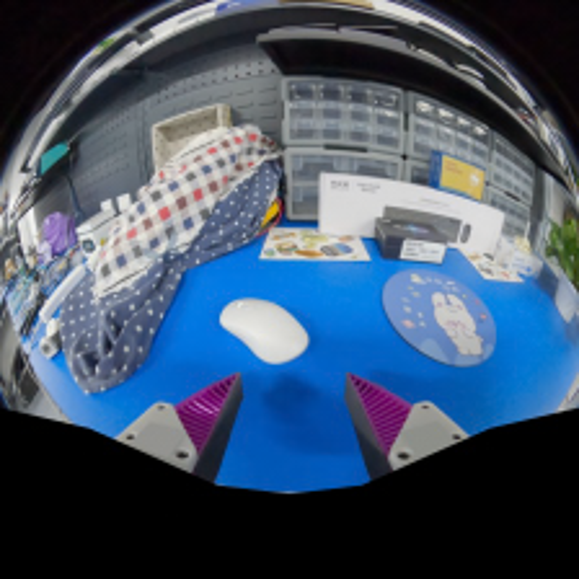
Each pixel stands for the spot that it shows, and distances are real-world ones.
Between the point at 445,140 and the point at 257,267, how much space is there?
0.548 m

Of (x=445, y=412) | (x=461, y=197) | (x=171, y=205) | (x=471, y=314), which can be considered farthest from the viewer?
(x=461, y=197)

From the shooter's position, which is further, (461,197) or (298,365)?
(461,197)

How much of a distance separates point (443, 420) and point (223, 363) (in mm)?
224

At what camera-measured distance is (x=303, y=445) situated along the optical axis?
16.4 cm

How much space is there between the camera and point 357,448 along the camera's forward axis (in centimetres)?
15.7

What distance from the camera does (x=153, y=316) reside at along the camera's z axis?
26.6 centimetres

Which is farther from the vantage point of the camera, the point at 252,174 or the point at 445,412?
the point at 252,174

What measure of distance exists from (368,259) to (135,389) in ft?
1.402

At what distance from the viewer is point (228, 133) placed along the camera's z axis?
1.328 ft

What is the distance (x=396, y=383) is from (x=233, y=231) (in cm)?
37.3

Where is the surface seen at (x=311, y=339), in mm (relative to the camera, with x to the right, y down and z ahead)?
(26, 61, 265)

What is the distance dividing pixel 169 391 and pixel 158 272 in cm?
20.4

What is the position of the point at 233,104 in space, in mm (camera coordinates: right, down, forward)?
(-170, -558, 494)

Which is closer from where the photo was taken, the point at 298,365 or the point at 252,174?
the point at 298,365

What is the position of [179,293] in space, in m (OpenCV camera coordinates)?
(-0.182, 0.008, 0.343)

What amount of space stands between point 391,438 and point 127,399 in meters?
0.265

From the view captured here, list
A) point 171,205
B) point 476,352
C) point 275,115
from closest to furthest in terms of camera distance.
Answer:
point 476,352
point 171,205
point 275,115

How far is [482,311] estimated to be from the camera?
278 millimetres

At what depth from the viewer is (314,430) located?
0.176 meters

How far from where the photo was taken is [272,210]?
1.676 ft

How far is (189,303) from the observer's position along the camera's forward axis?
1.058ft

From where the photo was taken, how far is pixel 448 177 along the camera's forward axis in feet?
1.180
